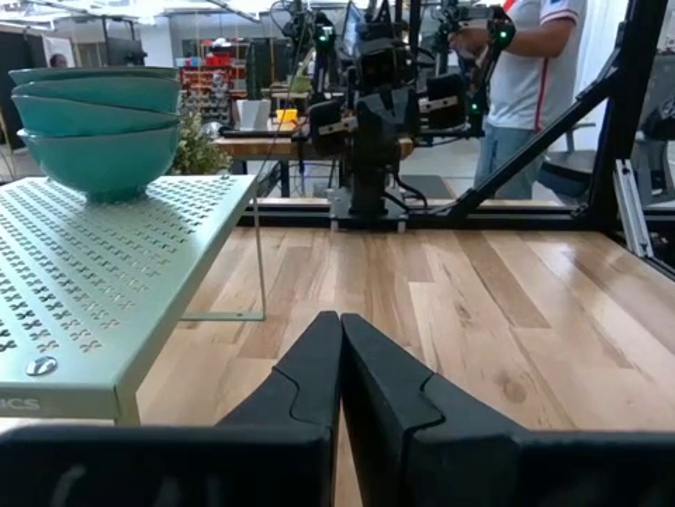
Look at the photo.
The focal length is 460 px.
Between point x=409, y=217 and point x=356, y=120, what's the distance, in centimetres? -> 25.5
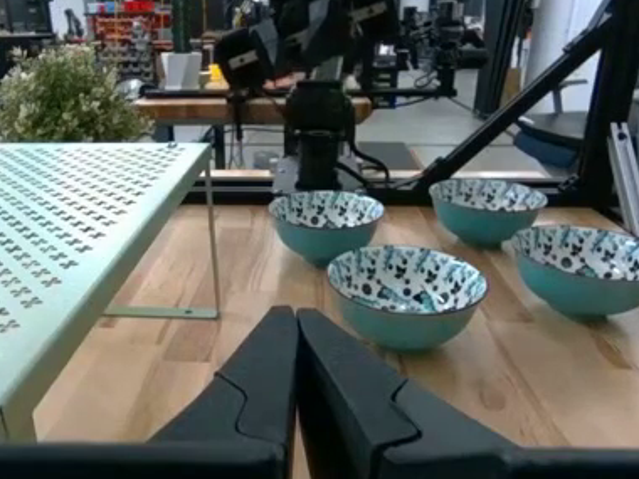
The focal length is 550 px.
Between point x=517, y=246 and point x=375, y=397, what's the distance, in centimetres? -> 46.4
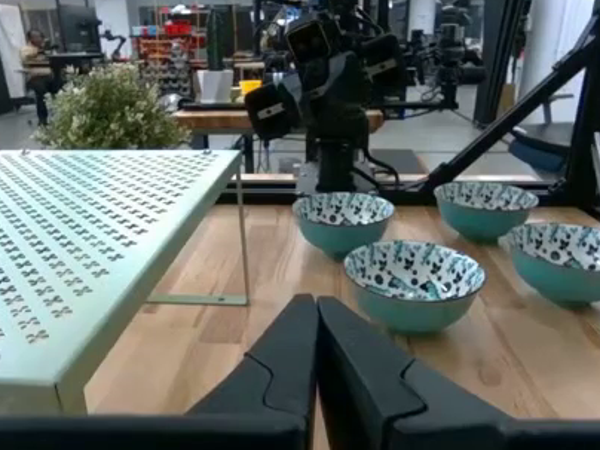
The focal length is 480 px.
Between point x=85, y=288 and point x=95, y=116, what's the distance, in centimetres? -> 50.2
